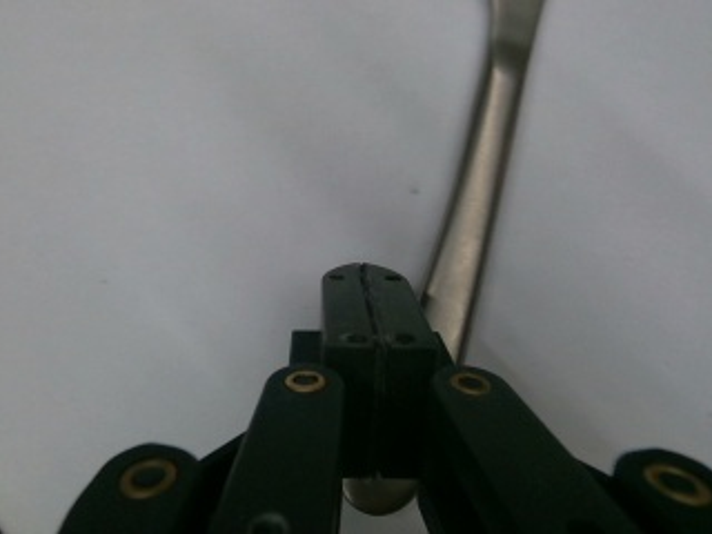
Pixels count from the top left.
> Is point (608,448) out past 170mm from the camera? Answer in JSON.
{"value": false}
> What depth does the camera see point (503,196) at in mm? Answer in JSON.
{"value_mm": 120}
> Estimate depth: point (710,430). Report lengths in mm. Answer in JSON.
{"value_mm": 114}
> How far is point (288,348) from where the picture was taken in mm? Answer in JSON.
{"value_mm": 113}
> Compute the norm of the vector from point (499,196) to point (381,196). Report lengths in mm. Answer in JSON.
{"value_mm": 28}
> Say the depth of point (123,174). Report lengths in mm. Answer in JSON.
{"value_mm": 115}
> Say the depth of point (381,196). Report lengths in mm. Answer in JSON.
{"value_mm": 118}
